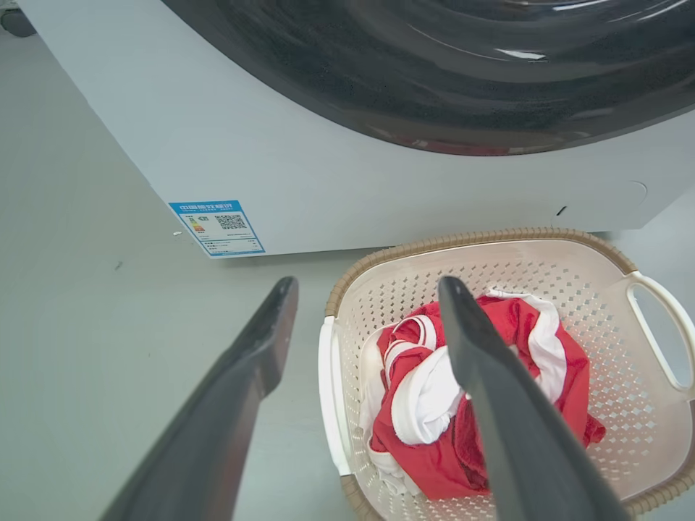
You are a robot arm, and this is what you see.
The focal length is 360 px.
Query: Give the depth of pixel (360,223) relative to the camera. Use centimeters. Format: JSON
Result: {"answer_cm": 41}
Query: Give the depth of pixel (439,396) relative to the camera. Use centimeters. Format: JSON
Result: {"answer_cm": 31}
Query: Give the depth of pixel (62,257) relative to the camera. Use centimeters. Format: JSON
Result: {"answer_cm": 48}
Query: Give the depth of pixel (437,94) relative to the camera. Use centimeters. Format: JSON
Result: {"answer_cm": 24}
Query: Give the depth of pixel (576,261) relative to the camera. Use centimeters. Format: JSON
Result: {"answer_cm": 34}
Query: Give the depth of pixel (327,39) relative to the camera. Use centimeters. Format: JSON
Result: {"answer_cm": 21}
